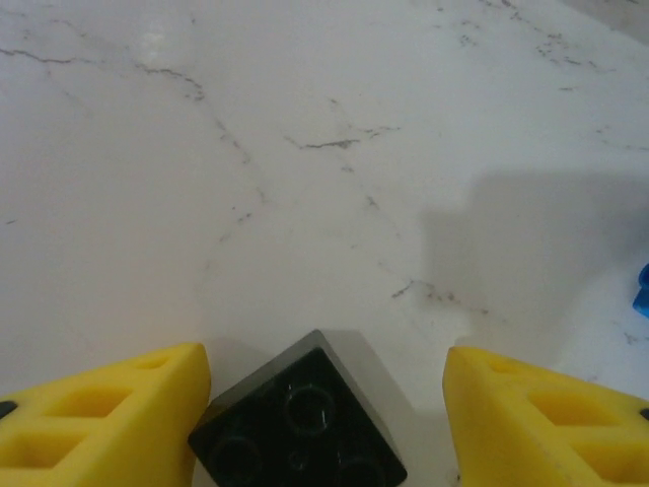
Checking: how far is the black lego at 298,421 from my camera right now? Give it in meters.

0.076 meters.

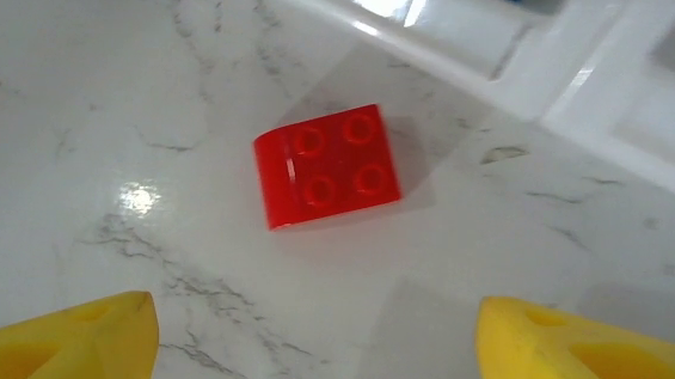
Checking: how far is the small red square plastic brick from my camera right now? Give it in meters.

0.145 meters.

